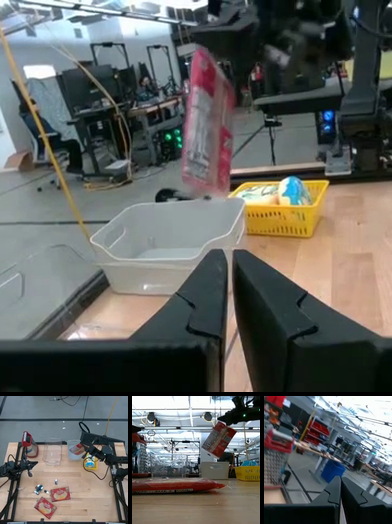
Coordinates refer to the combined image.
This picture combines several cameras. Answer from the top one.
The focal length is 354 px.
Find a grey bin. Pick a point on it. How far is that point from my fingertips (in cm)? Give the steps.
Where the fingertips would meet: pixel (226, 261), depth: about 11.0 cm
Grey bin: pixel (168, 245), depth: about 56.1 cm
Forward = object depth - fingertip depth = 56.1 - 11.0 = 45.1 cm
Right of the fingertips: about -5.0 cm
Down from the fingertips: about 5.4 cm
Straight-line distance = sqrt(forward^2 + right^2 + down^2) = sqrt(45.1^2 + (-5.0)^2 + 5.4^2) = 45.7 cm
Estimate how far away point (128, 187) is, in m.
3.972
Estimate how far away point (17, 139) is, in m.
5.643
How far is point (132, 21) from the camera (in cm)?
522.2
